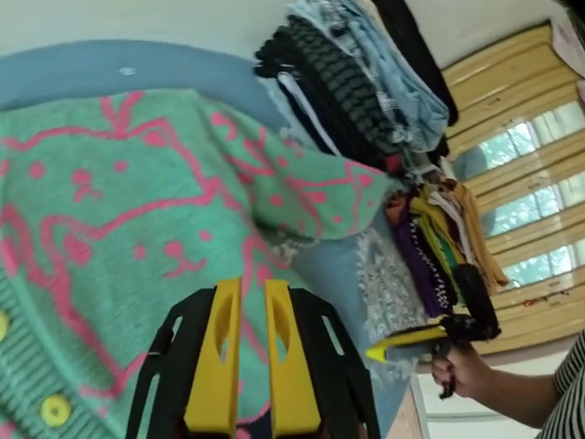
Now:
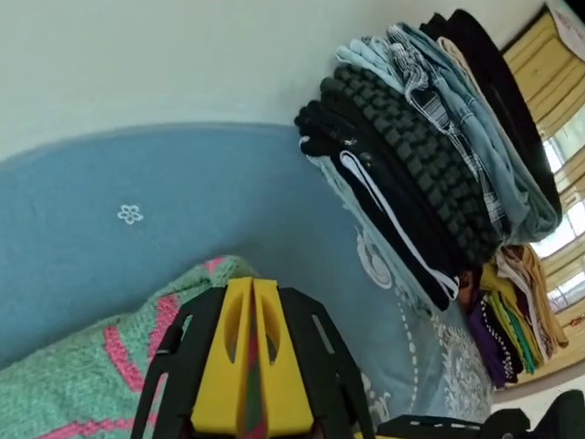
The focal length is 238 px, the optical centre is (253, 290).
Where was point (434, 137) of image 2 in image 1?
[344, 59]
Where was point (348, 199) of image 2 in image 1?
[283, 106]
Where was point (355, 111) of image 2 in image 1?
[291, 44]
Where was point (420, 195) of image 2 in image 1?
[331, 97]
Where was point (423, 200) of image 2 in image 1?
[334, 101]
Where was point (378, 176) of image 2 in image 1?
[304, 88]
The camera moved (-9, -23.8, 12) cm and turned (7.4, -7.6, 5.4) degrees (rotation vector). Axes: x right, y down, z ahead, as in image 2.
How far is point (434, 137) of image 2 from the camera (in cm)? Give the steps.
In image 1: (344, 59)
Lens distortion: too large to triangulate
Depth ≈ 26.8 cm
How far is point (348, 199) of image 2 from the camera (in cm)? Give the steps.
In image 1: (283, 106)
Lens distortion: too large to triangulate
Depth ≈ 44.7 cm
